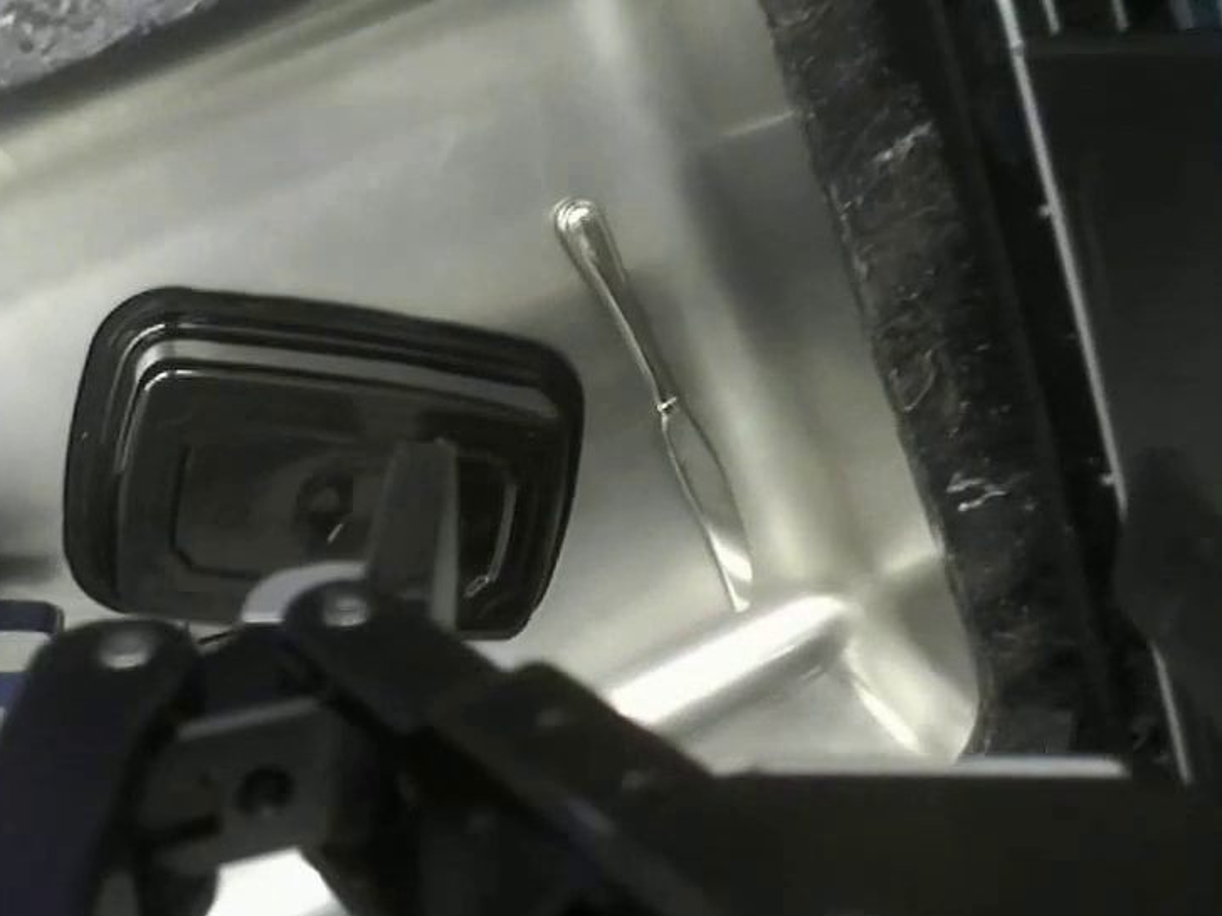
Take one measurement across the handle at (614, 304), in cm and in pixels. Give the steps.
True size: about 11.3 cm
Edges: (569, 199), (661, 412)
Size in pixels = sqrt((661 - 569)^2 + (412 - 199)^2) = 232 px
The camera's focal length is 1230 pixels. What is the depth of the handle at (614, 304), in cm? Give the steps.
Distance from the camera = focal length * true size / size in pixels = 1230 * 11.3 / 232 = 59.9 cm
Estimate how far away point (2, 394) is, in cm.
50.8
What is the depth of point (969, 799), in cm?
9.3
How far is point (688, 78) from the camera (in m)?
0.527
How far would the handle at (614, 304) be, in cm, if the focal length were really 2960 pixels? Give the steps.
Distance from the camera = focal length * true size / size in pixels = 2960 * 11.3 / 232 = 144.2 cm
